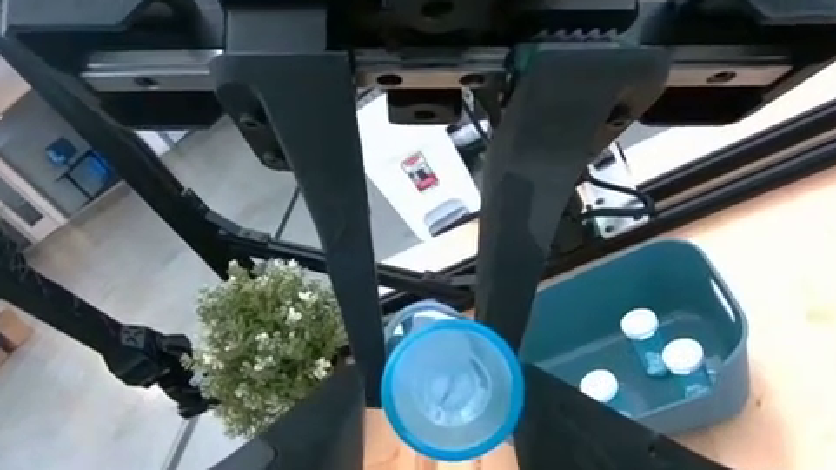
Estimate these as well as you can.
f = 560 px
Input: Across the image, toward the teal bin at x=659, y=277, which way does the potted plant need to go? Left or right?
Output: right
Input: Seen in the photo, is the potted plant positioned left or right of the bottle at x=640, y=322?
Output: left
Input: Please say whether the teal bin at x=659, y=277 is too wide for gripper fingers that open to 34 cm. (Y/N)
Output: N
